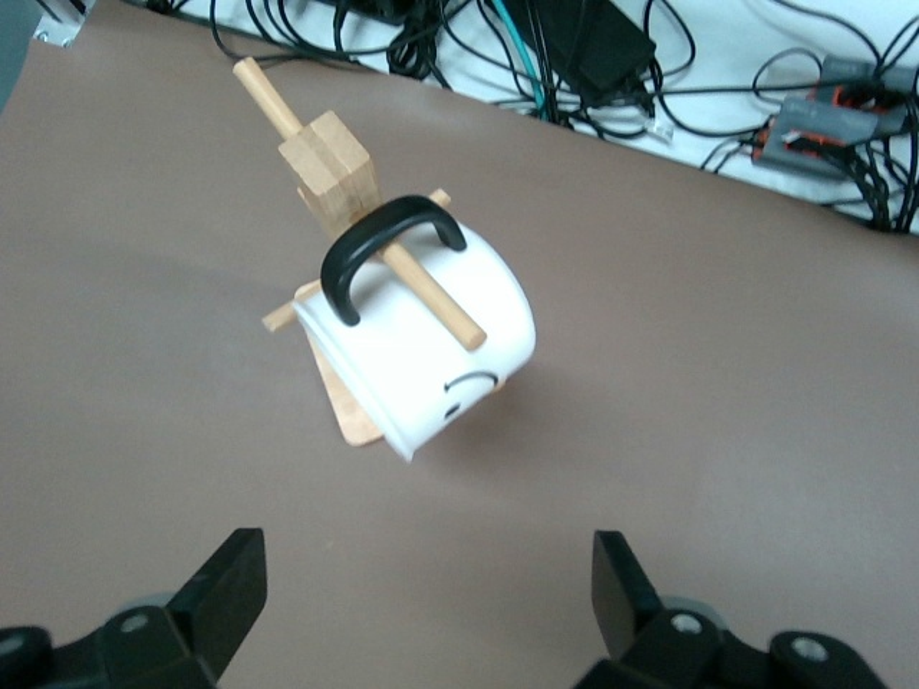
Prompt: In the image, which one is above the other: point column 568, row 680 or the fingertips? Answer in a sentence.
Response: In the image, the fingertips are above point column 568, row 680.

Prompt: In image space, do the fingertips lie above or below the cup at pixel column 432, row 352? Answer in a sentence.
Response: In the photo, the fingertips are below the cup at pixel column 432, row 352.

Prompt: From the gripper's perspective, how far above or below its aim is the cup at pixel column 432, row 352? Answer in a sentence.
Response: In the gripper frame, the vertical correction needed to align with the cup at pixel column 432, row 352 is 55 mm up.

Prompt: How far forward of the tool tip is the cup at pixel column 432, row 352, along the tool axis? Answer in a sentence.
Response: Ignoring sideways offset, the cup at pixel column 432, row 352 is ahead of the fingertips along the tool axis by 78 mm.

